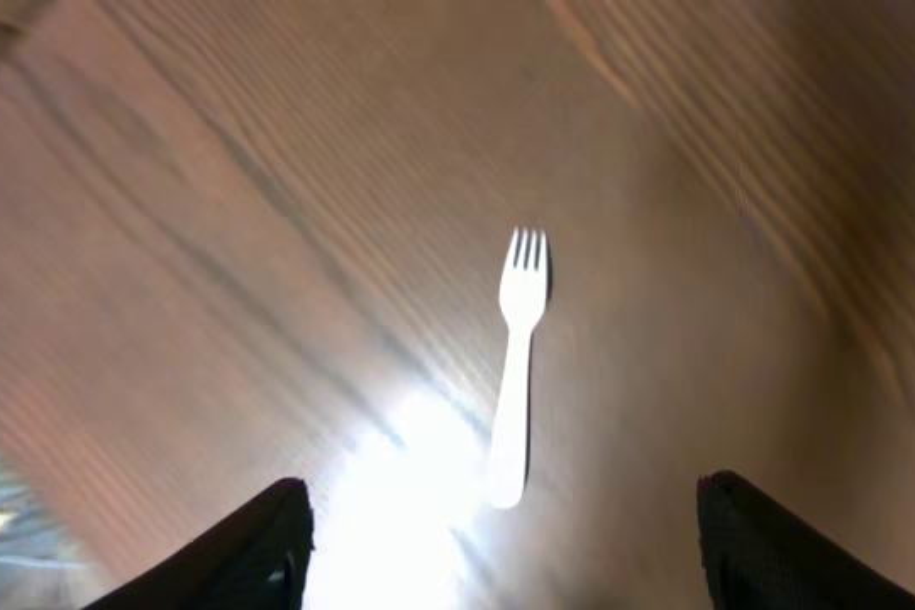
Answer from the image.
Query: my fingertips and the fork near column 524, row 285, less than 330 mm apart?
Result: Yep
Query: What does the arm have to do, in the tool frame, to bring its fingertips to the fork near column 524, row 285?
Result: Right 1 mm, down 54 mm, forward 213 mm
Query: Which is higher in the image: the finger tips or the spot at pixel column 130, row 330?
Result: The spot at pixel column 130, row 330
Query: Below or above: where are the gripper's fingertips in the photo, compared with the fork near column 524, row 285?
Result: Below
